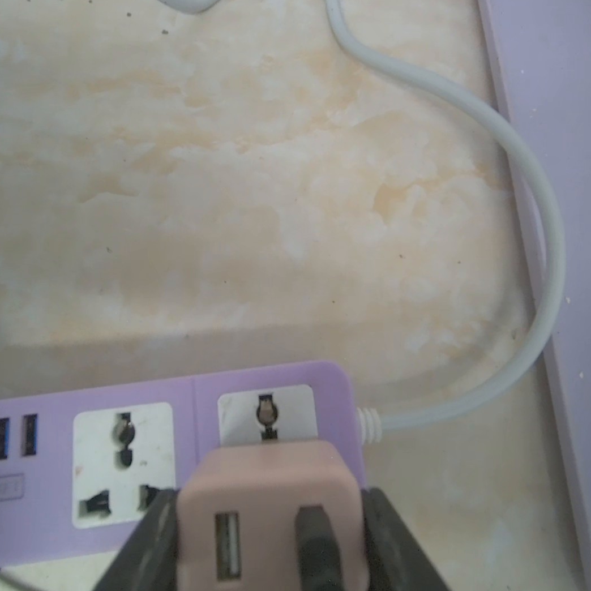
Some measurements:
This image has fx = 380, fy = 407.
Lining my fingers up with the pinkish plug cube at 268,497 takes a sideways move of 0.1 centimetres to the left.
